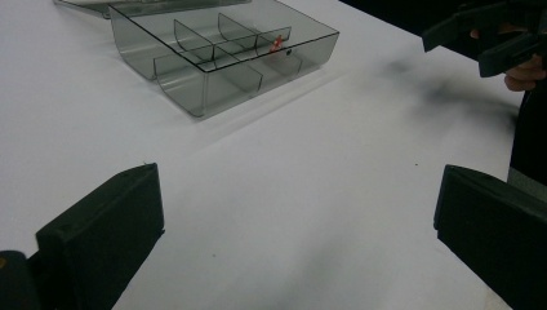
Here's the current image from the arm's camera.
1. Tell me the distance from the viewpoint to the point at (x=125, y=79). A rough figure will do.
24cm
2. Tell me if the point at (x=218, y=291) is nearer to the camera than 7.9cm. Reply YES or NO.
NO
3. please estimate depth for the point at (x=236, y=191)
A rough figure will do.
18cm
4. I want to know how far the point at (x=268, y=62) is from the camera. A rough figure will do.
24cm
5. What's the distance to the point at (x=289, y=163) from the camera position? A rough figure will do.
20cm
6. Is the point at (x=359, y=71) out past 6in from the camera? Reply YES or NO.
YES
